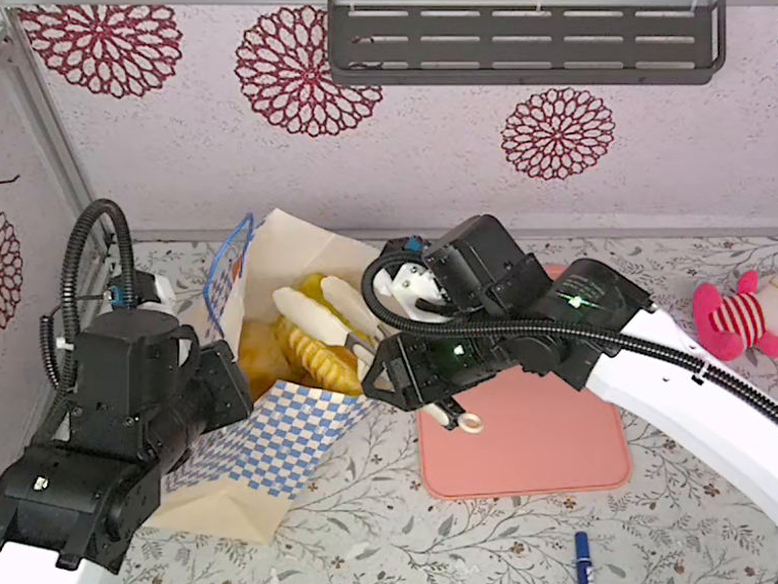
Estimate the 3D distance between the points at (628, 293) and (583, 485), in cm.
49.2
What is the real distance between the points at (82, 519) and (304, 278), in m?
0.49
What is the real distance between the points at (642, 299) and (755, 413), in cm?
10.5
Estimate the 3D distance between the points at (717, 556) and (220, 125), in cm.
88.7
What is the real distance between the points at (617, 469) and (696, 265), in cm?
40.6
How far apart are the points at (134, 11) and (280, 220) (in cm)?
38.6
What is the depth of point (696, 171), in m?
1.21
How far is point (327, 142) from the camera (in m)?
1.15
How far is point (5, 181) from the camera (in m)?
0.90
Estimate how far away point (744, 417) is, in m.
0.49
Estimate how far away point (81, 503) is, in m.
0.46
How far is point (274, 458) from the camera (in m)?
0.81
